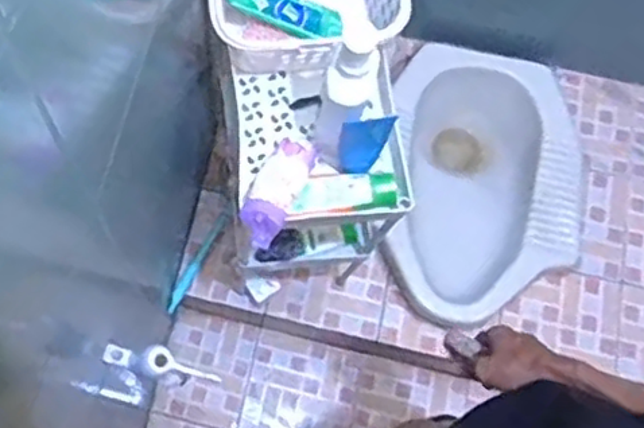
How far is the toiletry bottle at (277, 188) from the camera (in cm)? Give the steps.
Opposite edges: (308, 142), (252, 249)
True span ≈ 14.3 cm
Span in the image = √((308 - 252)² + (249 - 142)²) = 121 px
Focal length ≈ 780 px
Distance from the camera = focal length · true span / span in the image = 780 · 14.3 / 121 = 92.2 cm
